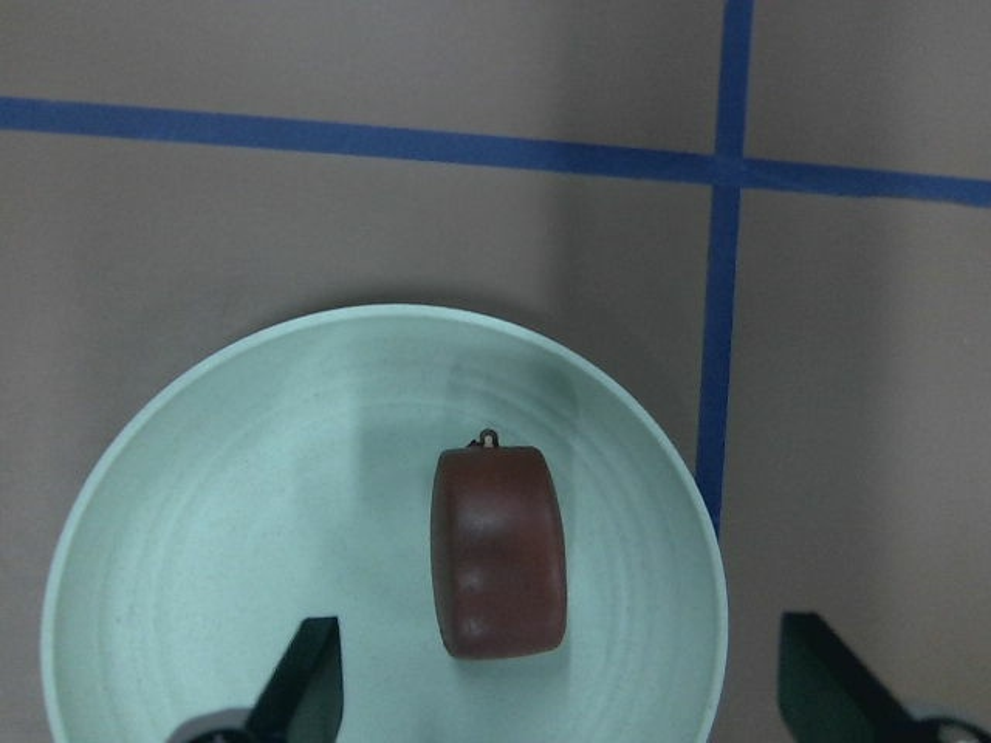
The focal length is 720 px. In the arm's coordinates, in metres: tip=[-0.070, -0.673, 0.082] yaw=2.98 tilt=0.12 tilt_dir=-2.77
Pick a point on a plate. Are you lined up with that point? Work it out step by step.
Plate: at (259, 502)
Where the gripper would land: (531, 579)
Offset right in the image ≈ -0.081 m
Offset up in the image ≈ 0.015 m
Image right, in the arm's axes = (cos(yaw), sin(yaw)) = (cos(2.98), sin(2.98)) = (-0.987, 0.161)
Image up, in the arm's axes = (-sin(yaw), cos(yaw)) = (-0.161, -0.987)
Move = offset right × image right + offset up × image up = -0.081 × (-0.987, 0.161) + 0.015 × (-0.161, -0.987) = (0.078, -0.028) m
Goal = tip + move = (-0.070, -0.673) + (0.078, -0.028) = (0.008, -0.701) m
Length of the move = √(0.078² + (-0.028)²) = 0.083 m
Lined up (within 0.02 m)? 0.083 ≥ 0.02, so no
